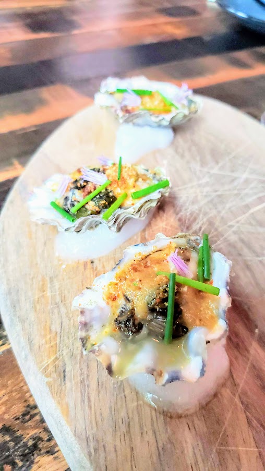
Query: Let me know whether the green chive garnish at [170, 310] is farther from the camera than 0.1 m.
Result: yes
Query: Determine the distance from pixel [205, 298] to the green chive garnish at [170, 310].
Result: 0.020 m
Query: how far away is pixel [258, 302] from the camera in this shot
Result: 0.228 m
